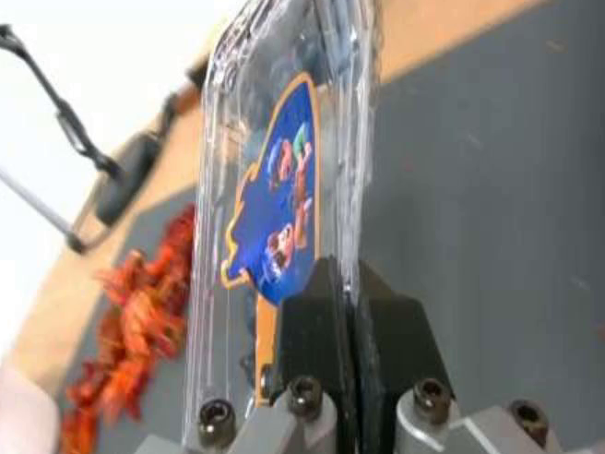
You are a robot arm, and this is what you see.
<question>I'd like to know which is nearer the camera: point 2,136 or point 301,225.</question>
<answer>Point 301,225</answer>
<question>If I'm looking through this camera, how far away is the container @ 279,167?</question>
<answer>~17.8 cm</answer>
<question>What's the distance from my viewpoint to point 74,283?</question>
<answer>~77.0 cm</answer>
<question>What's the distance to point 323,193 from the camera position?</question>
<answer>~16.2 cm</answer>
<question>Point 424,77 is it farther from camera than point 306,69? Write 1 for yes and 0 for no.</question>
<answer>1</answer>
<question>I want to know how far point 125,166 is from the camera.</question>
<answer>~80.1 cm</answer>
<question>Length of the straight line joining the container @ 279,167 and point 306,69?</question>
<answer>~3.1 cm</answer>
